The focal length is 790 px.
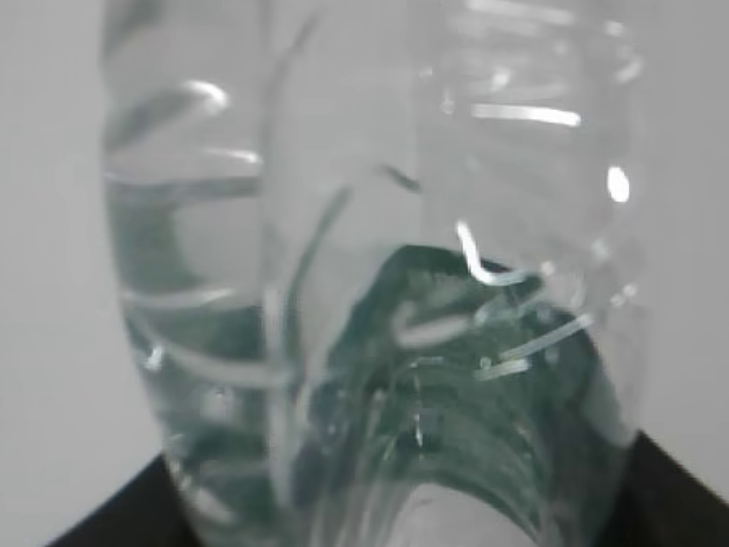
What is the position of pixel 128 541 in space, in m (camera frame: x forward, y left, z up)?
(0.080, 0.023, -0.026)

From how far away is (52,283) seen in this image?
1.285ft

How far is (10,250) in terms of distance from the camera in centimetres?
36.1

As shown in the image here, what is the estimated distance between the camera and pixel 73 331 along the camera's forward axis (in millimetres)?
411

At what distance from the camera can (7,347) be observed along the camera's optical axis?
0.364m

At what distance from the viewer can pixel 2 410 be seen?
14.30 inches

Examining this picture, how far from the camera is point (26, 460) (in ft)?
1.259

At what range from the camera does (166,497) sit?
89 millimetres

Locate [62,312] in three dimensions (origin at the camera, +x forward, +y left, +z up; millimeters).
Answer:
(401, 148, -19)

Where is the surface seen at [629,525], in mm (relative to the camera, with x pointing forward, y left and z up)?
(85, -28, -27)

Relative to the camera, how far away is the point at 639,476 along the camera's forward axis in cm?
9.0

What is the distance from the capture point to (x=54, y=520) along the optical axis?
40.8cm
